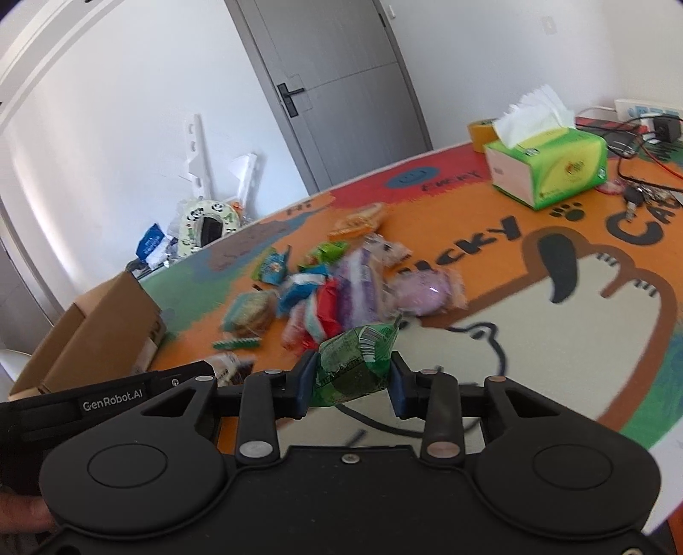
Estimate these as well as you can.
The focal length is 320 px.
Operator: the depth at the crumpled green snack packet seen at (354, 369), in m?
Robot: 0.12m
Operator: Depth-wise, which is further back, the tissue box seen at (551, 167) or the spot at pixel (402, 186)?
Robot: the spot at pixel (402, 186)
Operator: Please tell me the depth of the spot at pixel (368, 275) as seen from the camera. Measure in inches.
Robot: 10in
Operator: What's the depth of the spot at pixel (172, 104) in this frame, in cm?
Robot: 154cm
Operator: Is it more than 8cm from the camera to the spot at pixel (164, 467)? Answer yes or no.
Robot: no
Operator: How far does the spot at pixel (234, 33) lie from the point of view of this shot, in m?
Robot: 1.39m
